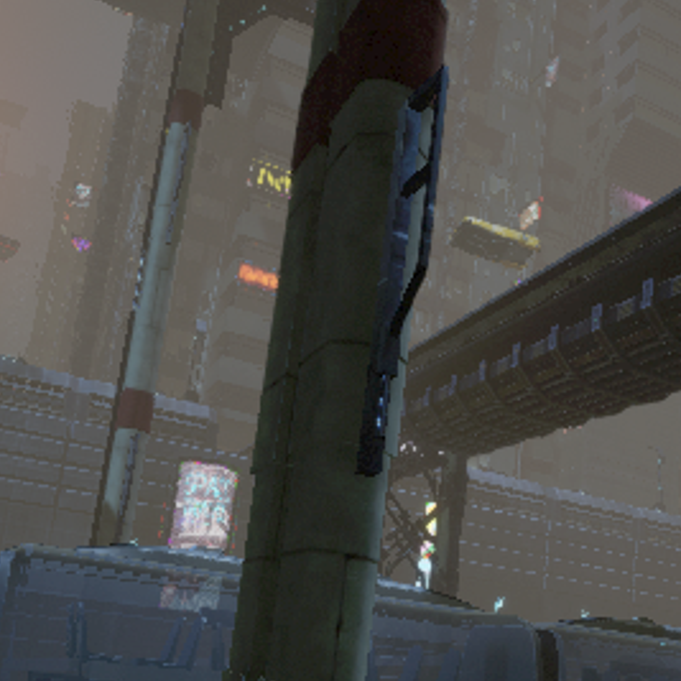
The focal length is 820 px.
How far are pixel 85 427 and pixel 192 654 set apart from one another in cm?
2498

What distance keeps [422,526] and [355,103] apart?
17190 mm

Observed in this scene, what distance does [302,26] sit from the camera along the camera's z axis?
5658 centimetres

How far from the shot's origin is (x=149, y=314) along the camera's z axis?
23.0m

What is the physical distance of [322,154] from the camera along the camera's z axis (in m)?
9.16

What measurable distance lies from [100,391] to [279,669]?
30.1 metres

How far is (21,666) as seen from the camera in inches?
1180

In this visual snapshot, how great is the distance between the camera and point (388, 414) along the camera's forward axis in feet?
23.3

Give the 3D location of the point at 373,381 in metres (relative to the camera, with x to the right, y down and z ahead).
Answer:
(0.28, 0.39, 6.91)

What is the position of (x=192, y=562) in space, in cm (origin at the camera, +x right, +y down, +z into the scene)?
(-207, 314, 1108)

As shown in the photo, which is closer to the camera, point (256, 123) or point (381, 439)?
point (381, 439)

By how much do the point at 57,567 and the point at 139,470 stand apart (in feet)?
43.2

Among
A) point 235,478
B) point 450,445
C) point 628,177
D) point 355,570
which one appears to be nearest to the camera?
point 355,570

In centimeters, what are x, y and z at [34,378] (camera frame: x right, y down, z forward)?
(-1245, 185, 3403)

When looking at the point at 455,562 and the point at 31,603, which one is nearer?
the point at 455,562

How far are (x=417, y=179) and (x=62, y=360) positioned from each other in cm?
6370

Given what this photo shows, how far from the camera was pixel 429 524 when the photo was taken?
25730 mm

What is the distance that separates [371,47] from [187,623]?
29.3 metres

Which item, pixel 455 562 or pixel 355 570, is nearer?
pixel 355 570

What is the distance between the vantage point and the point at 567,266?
1701 centimetres

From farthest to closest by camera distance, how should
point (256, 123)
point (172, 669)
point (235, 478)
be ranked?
point (256, 123)
point (235, 478)
point (172, 669)

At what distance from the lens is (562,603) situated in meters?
40.6

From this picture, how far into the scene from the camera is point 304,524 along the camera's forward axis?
6.82 meters
